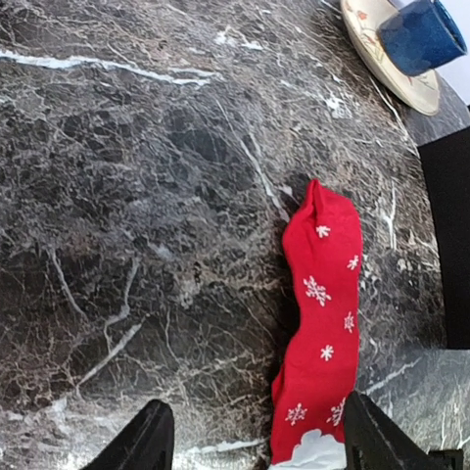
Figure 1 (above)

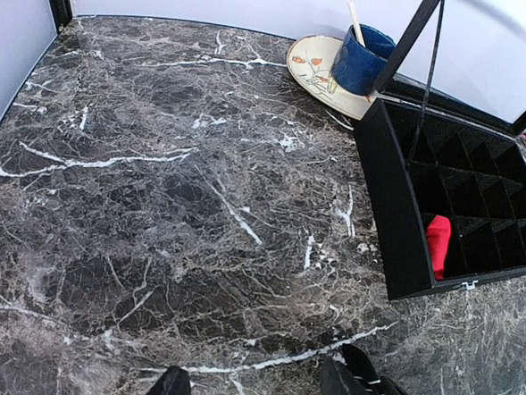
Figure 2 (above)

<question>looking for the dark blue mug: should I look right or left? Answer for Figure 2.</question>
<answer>right</answer>
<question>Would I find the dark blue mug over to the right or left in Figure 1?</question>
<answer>right</answer>
